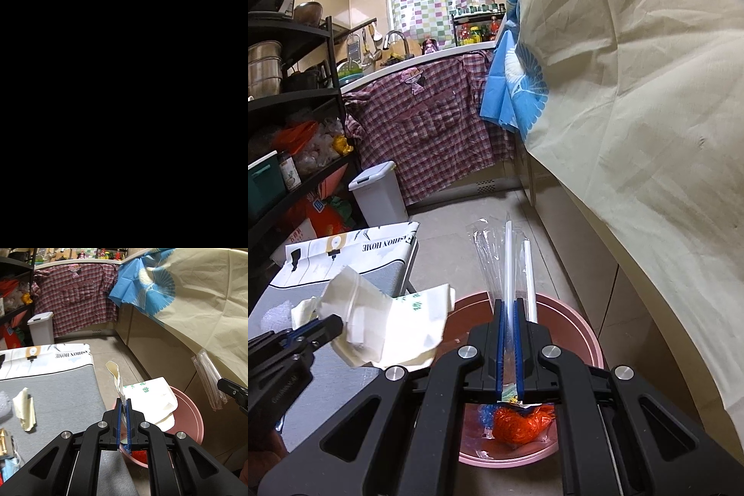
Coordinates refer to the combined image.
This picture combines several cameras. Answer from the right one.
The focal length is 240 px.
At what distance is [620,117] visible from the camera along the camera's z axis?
0.466 feet

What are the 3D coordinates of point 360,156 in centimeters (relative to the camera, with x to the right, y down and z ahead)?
(-72.2, -48.7, 102.6)

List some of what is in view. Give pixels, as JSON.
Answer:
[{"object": "clear straw packet", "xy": [504, 260]}]

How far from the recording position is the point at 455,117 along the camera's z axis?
0.98 meters

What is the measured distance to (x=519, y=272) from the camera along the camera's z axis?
14.4 cm

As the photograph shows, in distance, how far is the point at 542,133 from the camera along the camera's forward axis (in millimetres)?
319

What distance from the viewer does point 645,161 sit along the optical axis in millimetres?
118

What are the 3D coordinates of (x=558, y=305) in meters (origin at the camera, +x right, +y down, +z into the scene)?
(0.086, 0.079, 0.309)

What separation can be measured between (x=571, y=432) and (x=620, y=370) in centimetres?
3.1

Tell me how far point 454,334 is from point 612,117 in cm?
35.0

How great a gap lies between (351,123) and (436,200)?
65.7 cm

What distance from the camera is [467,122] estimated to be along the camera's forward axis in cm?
99.9

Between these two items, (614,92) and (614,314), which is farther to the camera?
(614,314)

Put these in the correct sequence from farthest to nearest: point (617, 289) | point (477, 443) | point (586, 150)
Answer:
point (477, 443), point (617, 289), point (586, 150)

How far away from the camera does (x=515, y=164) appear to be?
1.14 meters

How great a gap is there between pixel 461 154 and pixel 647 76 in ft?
3.56

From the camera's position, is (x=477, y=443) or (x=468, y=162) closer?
(x=477, y=443)

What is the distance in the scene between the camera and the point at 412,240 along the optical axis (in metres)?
0.43
